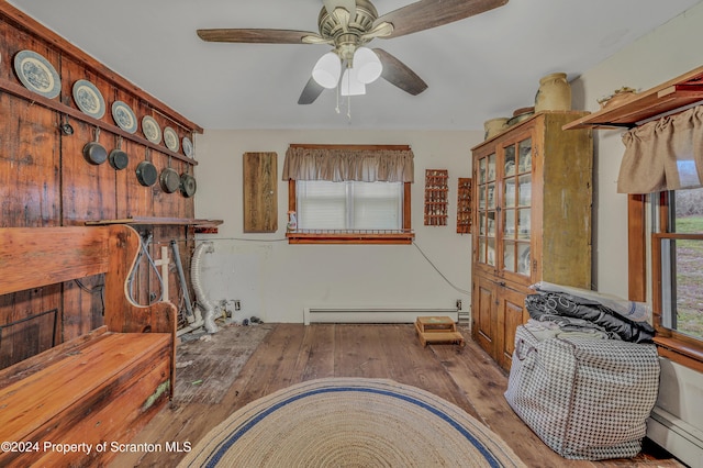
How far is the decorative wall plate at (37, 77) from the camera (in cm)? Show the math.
Opposite edges: (16, 53), (58, 96)
Real size ≈ 38.0 cm
Apparent size = √((58 − 16)² + (96 − 53)²) = 60 px
Focal length ≈ 280 px
Distance = focal length × real size ÷ apparent size = 280 × 38.0 ÷ 60 = 177.3 cm
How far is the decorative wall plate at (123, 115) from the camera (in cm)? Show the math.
Opposite edges: (114, 101), (134, 133)
Real size ≈ 32.3 cm
Apparent size = √((134 − 114)² + (133 − 101)²) = 38 px
Distance = focal length × real size ÷ apparent size = 280 × 32.3 ÷ 38 = 238.0 cm
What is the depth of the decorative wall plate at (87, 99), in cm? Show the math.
Opposite edges: (76, 80), (101, 118)
Real size ≈ 33.9 cm
Apparent size = √((101 − 76)² + (118 − 80)²) = 45 px
Distance = focal length × real size ÷ apparent size = 280 × 33.9 ÷ 45 = 210.9 cm
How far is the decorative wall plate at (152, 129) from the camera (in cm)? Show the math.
Opposite edges: (144, 116), (159, 144)
Real size ≈ 31.3 cm
Apparent size = √((159 − 144)² + (144 − 116)²) = 32 px
Distance = focal length × real size ÷ apparent size = 280 × 31.3 ÷ 32 = 273.9 cm
